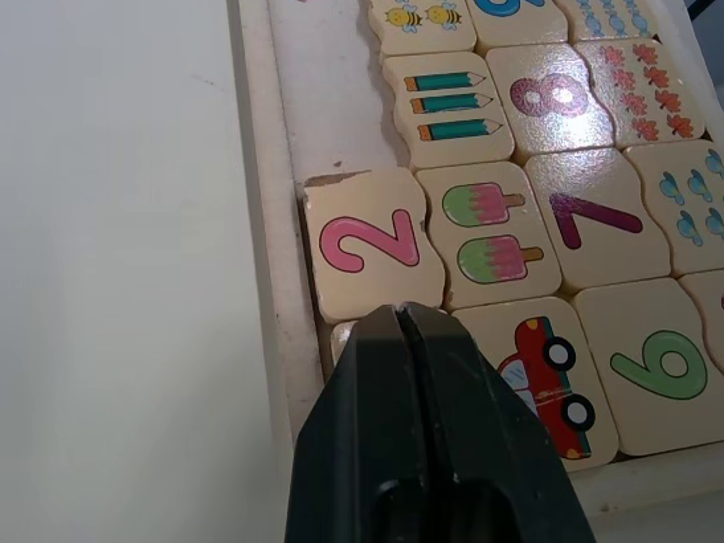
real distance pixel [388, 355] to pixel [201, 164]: 7.6 cm
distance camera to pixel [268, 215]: 12.2 cm
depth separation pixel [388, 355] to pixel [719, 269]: 4.6 cm
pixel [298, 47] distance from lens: 14.0 cm
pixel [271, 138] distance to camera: 12.9 cm
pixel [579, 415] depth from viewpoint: 10.7 cm
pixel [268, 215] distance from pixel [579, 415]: 8.0 cm
